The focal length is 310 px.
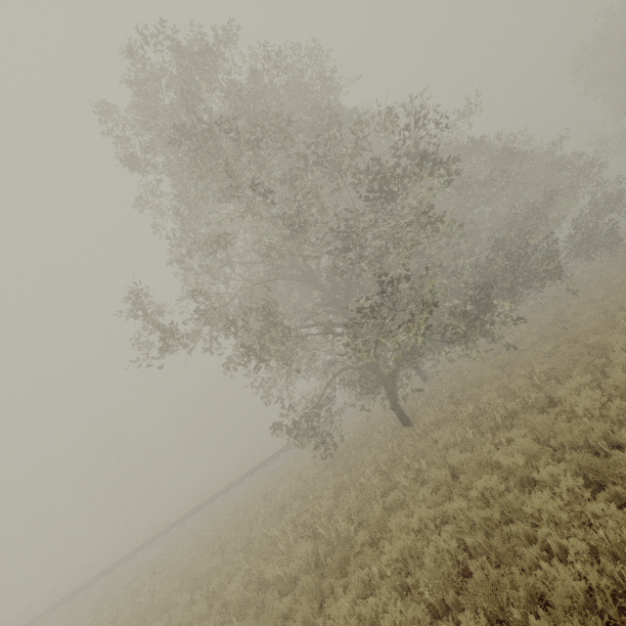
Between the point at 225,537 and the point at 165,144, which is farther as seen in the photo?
the point at 225,537

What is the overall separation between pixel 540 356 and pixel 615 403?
677cm

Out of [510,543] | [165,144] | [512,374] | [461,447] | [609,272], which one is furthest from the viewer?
[609,272]

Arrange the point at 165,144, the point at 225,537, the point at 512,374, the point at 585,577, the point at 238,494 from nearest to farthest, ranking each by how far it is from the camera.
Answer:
the point at 585,577 < the point at 165,144 < the point at 512,374 < the point at 225,537 < the point at 238,494

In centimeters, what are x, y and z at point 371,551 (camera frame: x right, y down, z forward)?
(124, 507, 667)

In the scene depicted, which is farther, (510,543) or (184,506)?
(184,506)

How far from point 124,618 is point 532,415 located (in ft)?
50.6

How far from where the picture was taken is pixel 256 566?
8.60 meters

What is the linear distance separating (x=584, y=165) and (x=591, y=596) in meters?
23.1

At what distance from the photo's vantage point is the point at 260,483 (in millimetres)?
20578

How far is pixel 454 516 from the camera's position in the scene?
6922mm

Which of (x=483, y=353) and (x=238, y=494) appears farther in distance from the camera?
(x=238, y=494)

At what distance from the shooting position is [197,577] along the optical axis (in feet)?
36.3

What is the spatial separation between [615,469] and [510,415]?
4971mm

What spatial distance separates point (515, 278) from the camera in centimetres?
1503

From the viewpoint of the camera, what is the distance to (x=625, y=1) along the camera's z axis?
86.8 feet
